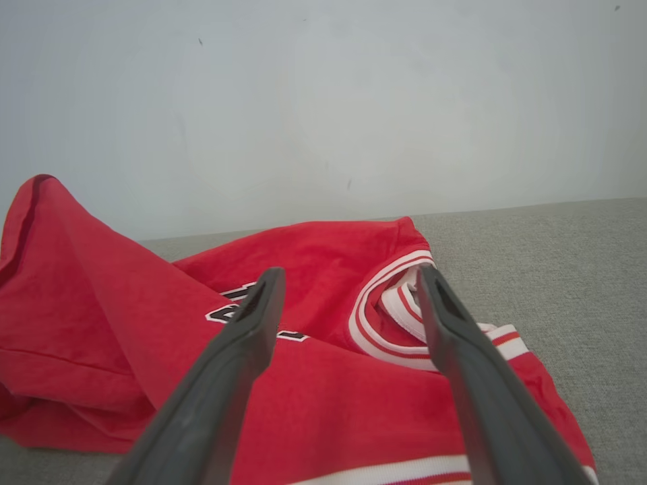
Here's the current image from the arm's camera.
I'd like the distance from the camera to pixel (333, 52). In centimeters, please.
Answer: 44.4 centimeters
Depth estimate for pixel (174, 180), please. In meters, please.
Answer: 0.603 meters
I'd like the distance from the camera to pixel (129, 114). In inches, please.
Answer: 22.1 inches
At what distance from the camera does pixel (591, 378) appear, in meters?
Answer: 0.160 meters
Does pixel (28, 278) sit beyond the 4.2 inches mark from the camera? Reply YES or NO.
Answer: YES
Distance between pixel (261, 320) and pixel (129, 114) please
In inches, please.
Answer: 23.7 inches
